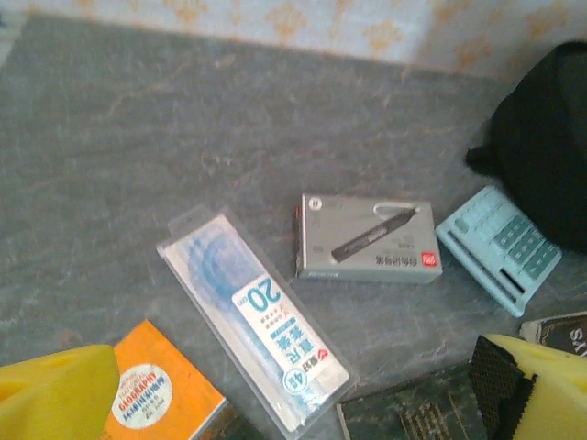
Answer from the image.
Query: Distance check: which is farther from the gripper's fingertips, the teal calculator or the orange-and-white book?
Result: the teal calculator
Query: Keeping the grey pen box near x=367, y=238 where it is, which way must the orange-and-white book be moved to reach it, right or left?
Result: right
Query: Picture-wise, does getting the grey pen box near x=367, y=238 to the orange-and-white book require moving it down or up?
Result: down
